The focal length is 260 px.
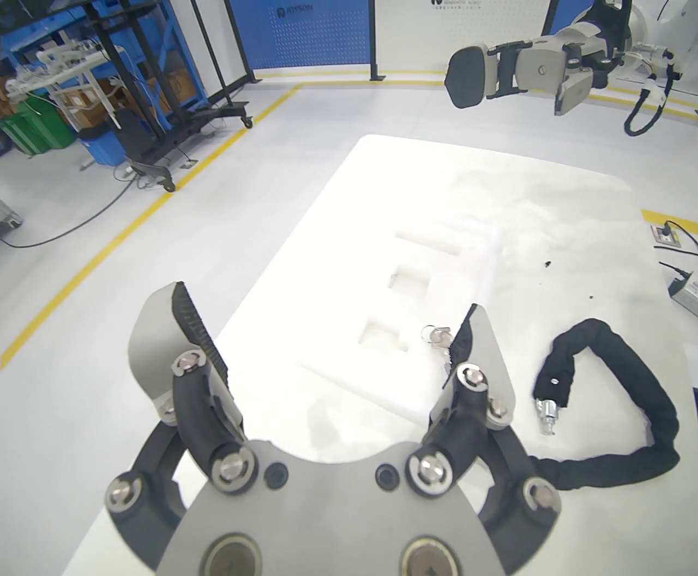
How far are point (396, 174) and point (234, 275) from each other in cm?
91.4

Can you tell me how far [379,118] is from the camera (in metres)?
2.028

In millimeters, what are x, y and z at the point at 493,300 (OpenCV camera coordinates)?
(227, 11, 361)

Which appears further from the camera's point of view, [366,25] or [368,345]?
[366,25]

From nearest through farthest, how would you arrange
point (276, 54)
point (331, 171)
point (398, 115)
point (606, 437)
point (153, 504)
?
point (153, 504) < point (606, 437) < point (331, 171) < point (398, 115) < point (276, 54)

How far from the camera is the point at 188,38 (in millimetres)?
2212

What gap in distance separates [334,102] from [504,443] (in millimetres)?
2868

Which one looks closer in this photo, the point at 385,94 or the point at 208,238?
the point at 208,238

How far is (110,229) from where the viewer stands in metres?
1.568

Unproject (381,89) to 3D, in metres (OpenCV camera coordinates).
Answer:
(0.462, -1.929, 2.394)

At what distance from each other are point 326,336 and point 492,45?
9.985 feet

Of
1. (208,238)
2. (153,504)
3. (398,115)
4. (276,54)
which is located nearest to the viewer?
(153,504)

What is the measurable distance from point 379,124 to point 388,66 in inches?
41.51

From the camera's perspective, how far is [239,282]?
118.8 centimetres

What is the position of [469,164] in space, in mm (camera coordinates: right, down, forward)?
(295, -277, 549)

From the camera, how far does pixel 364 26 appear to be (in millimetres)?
2228

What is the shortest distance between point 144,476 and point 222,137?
105.03 inches

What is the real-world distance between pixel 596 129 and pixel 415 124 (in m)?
1.270

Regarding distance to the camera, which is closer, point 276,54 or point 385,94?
point 385,94

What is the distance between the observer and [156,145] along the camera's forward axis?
1834 mm

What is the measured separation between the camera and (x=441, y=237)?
1.287ft

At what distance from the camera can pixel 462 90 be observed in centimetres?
26.7

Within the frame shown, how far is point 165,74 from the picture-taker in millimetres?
2135
